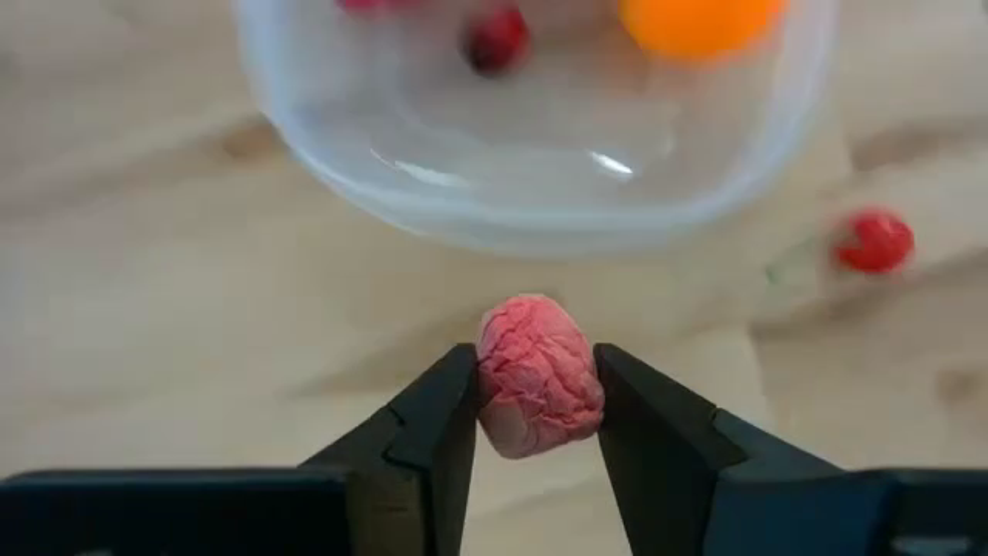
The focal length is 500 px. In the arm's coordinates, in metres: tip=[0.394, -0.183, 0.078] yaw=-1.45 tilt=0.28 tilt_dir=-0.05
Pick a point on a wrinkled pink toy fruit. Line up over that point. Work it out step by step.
Wrinkled pink toy fruit: at (537, 348)
Going straight down, the gripper lands at: (544, 369)
Error right in the picture ≈ -0.004 m
Error up in the picture ≈ 0.009 m
Picture right, in the arm's axes = (cos(yaw), sin(yaw)) = (cos(-1.45), sin(-1.45)) = (0.121, -0.993)
Picture up, in the arm's axes = (-sin(yaw), cos(yaw)) = (0.993, 0.121)
Move = error right · picture right + error up · picture up = -0.004 · (0.121, -0.993) + 0.009 · (0.993, 0.121) = (0.008, 0.005) m
Target = tip + move = (0.394, -0.183) + (0.008, 0.005) = (0.402, -0.178) m
Length of the move = √(0.008² + 0.005²) = 0.009 m
Lined up already (within 0.02 m)? 0.009 < 0.02, so yes
